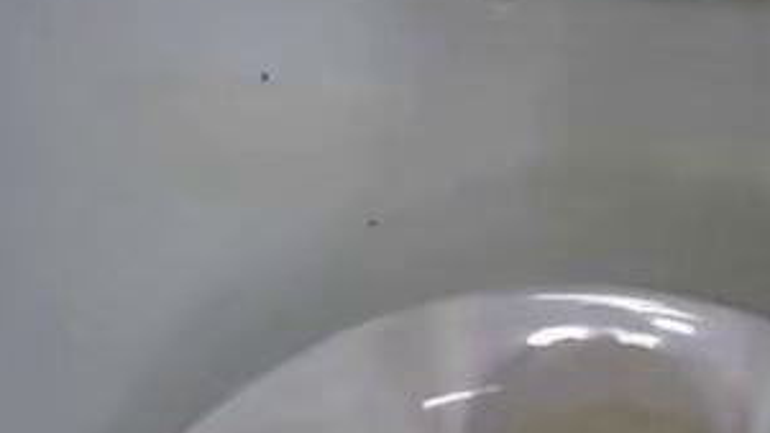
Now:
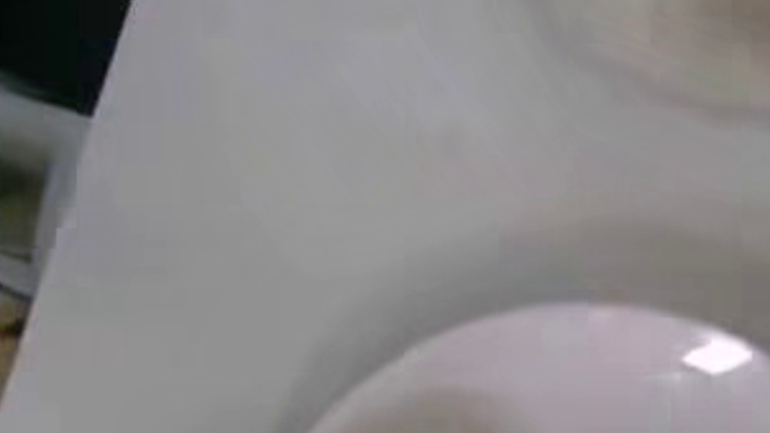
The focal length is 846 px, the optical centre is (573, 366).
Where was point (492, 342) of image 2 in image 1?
[347, 367]
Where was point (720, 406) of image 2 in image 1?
[713, 409]
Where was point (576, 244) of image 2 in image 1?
[468, 207]
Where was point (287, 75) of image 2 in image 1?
[23, 37]
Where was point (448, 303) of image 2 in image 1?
[294, 322]
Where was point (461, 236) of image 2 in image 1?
[299, 223]
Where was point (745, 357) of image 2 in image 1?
[739, 328]
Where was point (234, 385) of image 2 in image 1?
out of view
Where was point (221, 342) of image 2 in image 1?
out of view
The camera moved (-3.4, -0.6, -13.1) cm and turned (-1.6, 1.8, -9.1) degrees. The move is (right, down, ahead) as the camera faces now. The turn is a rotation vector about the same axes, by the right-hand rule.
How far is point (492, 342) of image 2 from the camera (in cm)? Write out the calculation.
Match in image 1: (347, 367)
Lens distortion: small
With the camera's turn undone = (347, 367) rotated by (1.6, -1.8, 9.1) degrees = (323, 305)
Shift in x = 323 − 492 = -169 px
Pixels from centre = 323 − 573 = -250 px
Depth = (focal length × move right − pixels from centre × move ahead) ÷ shift = (846 × (-3.4) − (-250) × (-13.1)) ÷ (-169) = (-2876.4 − 3275) ÷ (-169) = -6151.4 ÷ (-169) = 36.4 cm
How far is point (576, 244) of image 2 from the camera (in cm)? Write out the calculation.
Match in image 1: (468, 207)
Lens distortion: small
With the camera's turn undone = (468, 207) rotated by (1.6, -1.8, 9.1) degrees = (469, 165)
Shift in x = 469 − 576 = -107 px
Pixels from centre = 469 − 573 = -104 px
Depth = (focal length × move right − pixels from centre × move ahead) ÷ shift = (846 × (-3.4) − (-104) × (-13.1)) ÷ (-107) = (-2876.4 − 1362.4) ÷ (-107) = -4238.8 ÷ (-107) = 39.6 cm
